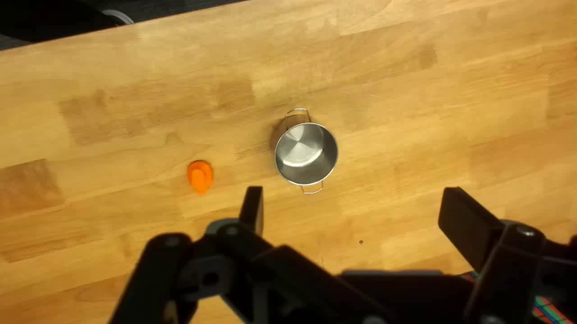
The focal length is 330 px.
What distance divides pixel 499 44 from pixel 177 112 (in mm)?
515

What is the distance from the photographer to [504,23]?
51.8 cm

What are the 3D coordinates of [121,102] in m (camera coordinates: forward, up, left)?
(0.473, 0.087, 0.240)

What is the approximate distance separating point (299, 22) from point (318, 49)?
47 millimetres

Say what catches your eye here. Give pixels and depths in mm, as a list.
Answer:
- pot [306,155]: 541 mm
- duck [199,176]: 494 mm

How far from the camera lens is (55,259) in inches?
21.50

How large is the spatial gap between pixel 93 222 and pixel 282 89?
36.9cm

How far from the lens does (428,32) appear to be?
1.656ft

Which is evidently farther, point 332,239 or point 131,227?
point 332,239

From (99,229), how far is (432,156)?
57.5 centimetres

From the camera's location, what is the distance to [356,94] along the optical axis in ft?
1.710

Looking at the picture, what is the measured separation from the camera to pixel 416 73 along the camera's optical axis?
0.524 metres

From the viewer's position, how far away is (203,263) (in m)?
0.110

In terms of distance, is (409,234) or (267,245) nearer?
(267,245)

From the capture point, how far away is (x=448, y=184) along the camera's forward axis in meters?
0.612

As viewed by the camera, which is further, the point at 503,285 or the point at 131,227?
the point at 131,227

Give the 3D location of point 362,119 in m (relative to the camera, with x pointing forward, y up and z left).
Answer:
(0.539, 0.072, -0.118)

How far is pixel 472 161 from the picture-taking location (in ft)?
1.975
